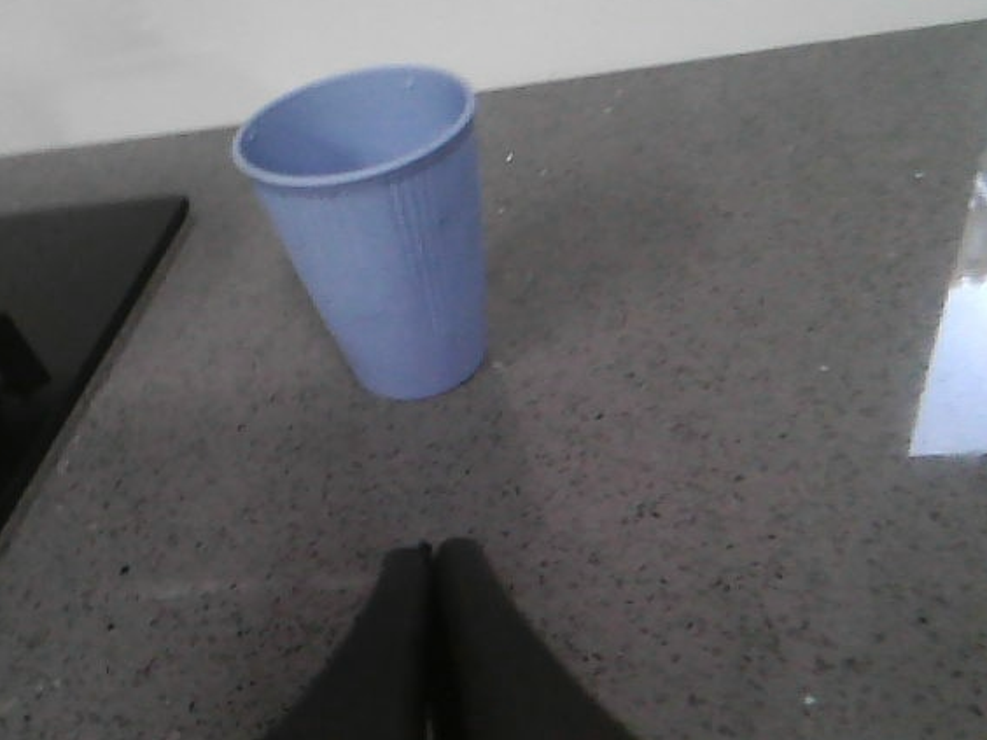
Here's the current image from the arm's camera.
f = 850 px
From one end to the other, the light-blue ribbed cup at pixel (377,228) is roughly 12.0 centimeters.
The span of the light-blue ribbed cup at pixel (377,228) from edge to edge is 7.0 centimeters.
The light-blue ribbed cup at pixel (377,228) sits 27.3 centimeters from the camera.
